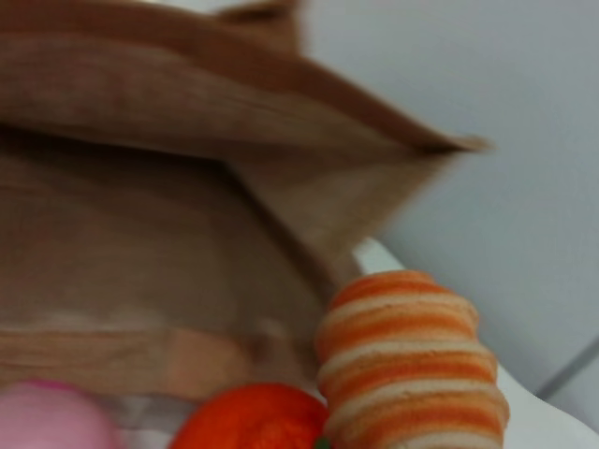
Question: Estimate how far the spot at (518, 190) lies from the spot at (439, 234) in the physical scene.
Answer: 2.9 inches.

Question: Depth reading at the spot at (500, 282)?
Answer: 16.7 inches.

Question: How far is the spot at (556, 205) from the spot at (344, 58)?
Answer: 7.6 inches.

Question: Distance from camera to the spot at (518, 190): does it exceed 20 inches?
Answer: Nope.

Question: How much farther from the camera is the spot at (439, 234) than the spot at (534, 196)?
Answer: 2.3 inches.

Question: Tell me the distance from the viewpoint to the spot at (344, 58).
Answer: 17.7 inches.

Question: What depth does the camera see the spot at (556, 205) at?
Answer: 14.9 inches.

